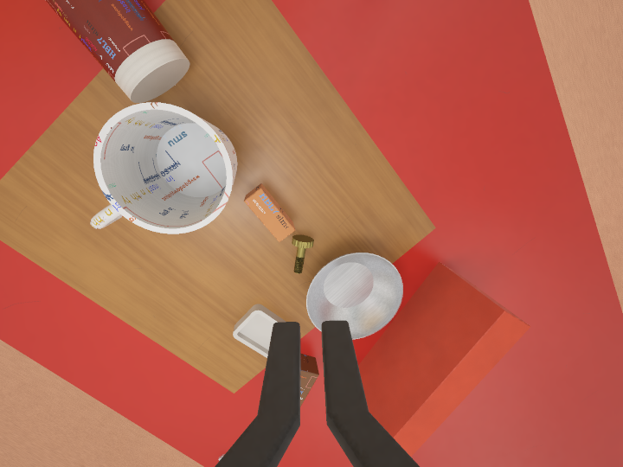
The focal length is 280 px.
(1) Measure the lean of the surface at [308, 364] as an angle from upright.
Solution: 0°.
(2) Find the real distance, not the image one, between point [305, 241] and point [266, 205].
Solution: 0.058 metres.
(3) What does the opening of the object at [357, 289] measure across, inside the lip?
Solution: 0.110 metres.
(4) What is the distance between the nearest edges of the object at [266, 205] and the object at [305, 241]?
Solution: 0.010 metres.
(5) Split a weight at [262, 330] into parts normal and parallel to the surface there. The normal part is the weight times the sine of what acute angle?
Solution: 90°.
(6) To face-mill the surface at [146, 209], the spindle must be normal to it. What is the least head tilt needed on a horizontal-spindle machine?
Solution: 3°.
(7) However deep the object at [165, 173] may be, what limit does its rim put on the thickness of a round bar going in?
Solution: 0.080 metres.
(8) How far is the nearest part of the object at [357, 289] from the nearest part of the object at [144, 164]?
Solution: 0.121 metres.
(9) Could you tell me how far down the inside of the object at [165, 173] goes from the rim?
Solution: 0.084 metres.
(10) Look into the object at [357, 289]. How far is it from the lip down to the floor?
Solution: 0.029 metres.
